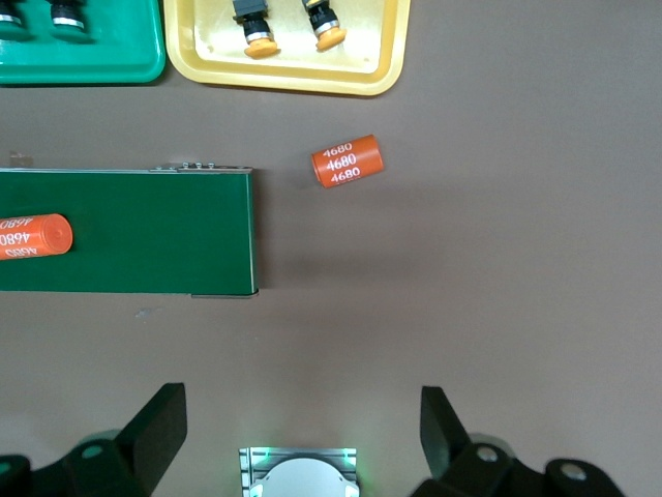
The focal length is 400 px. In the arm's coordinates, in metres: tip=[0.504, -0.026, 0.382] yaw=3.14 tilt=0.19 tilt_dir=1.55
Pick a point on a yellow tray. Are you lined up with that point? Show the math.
Yellow tray: at (205, 40)
Spot straight below the gripper: (323, 206)
Error right in the picture ≈ -0.134 m
Error up in the picture ≈ 0.201 m
Picture right, in the arm's axes = (cos(yaw), sin(yaw)) = (cos(3.14), sin(3.14)) = (-1.000, 0.002)
Picture up, in the arm's axes = (-sin(yaw), cos(yaw)) = (-0.002, -1.000)
Move = error right × picture right + error up × picture up = -0.134 × (-1.000, 0.002) + 0.201 × (-0.002, -1.000) = (0.134, -0.201) m
Goal = tip + move = (0.504, -0.026) + (0.134, -0.201) = (0.638, -0.227) m
Length of the move = √(0.134² + (-0.201)²) = 0.242 m
Lined up (within 0.02 m)? 0.242 ≥ 0.02, so no
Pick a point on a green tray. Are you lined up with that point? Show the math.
Green tray: at (167, 230)
Spot straight below the gripper: (323, 206)
Error right in the picture ≈ -0.184 m
Error up in the picture ≈ -0.011 m
Picture right, in the arm's axes = (cos(yaw), sin(yaw)) = (cos(3.14), sin(3.14)) = (-1.000, 0.002)
Picture up, in the arm's axes = (-sin(yaw), cos(yaw)) = (-0.002, -1.000)
Move = error right × picture right + error up × picture up = -0.184 × (-1.000, 0.002) + (-0.011) × (-0.002, -1.000) = (0.184, 0.011) m
Goal = tip + move = (0.504, -0.026) + (0.184, 0.011) = (0.688, -0.015) m
Length of the move = √(0.184² + 0.011²) = 0.184 m
Lined up (within 0.02 m)? 0.184 ≥ 0.02, so no
